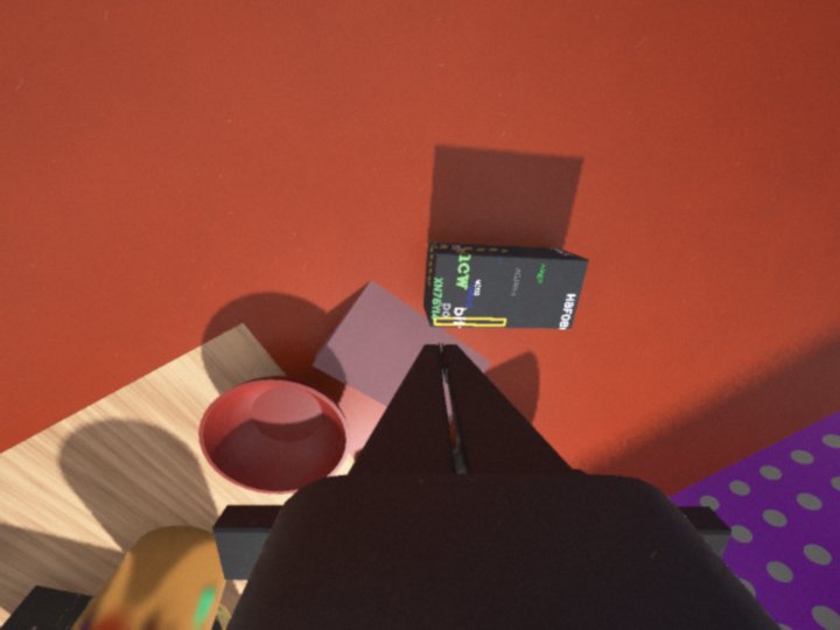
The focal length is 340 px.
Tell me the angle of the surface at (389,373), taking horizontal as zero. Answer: 13°
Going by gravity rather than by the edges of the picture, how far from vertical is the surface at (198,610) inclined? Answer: 3°
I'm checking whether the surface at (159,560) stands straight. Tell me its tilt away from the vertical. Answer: 4°
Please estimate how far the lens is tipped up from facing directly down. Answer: 23°
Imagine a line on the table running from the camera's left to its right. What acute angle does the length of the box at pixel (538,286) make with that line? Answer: 4°
